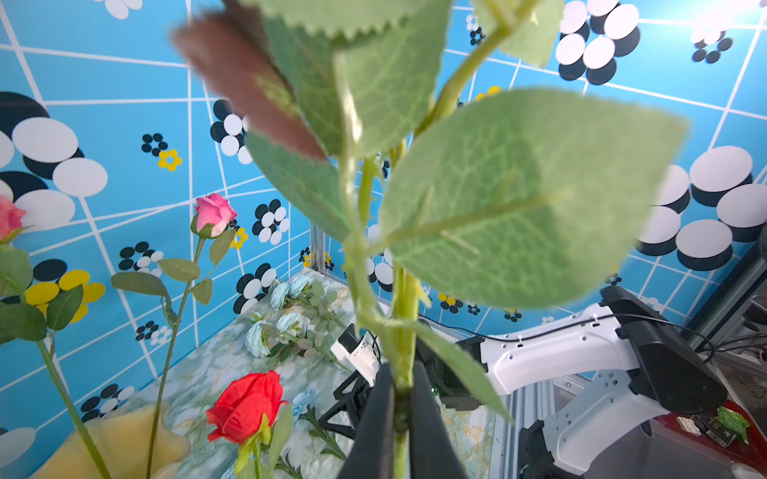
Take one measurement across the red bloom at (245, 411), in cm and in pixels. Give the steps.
Actual size ≈ 5.1 cm
Opposite edges: (229, 385), (257, 430)
Size in the image = √((257 − 229)² + (430 − 385)²) = 53 px
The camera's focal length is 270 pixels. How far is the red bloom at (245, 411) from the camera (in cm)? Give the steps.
Distance = focal length × actual size / size in the image = 270 × 5.1 / 53 = 26.0 cm
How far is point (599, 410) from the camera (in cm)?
37.1
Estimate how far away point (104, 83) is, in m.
0.384
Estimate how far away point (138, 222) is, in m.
0.476
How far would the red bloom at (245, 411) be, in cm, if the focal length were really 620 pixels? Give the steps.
Distance = focal length × actual size / size in the image = 620 × 5.1 / 53 = 59.7 cm
